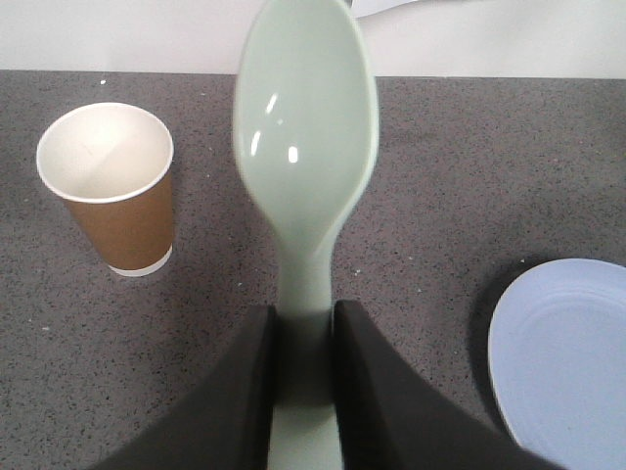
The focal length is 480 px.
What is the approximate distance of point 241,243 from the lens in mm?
452

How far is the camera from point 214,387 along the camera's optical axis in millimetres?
82

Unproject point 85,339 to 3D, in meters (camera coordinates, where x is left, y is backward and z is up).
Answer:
(0.172, -0.385, -0.098)

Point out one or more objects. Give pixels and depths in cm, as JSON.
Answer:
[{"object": "mint-green spoon", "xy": [306, 128], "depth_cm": 13.3}]

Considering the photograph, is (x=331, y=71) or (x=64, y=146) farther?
(x=64, y=146)

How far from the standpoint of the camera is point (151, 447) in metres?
0.064

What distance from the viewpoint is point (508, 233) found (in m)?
0.497

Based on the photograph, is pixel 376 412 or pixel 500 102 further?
pixel 500 102

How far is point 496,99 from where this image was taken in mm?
610

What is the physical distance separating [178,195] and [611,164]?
0.483m

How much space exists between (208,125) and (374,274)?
240 millimetres

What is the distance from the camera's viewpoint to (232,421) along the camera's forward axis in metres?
0.071

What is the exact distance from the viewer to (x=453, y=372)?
0.408m

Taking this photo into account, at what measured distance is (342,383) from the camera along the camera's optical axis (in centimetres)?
10.2

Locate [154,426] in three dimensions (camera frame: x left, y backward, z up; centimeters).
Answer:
(2.2, -7.1, -3.0)

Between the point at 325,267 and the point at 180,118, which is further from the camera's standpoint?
the point at 180,118

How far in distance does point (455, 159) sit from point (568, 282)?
6.78 inches

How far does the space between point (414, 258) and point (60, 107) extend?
39.8 centimetres
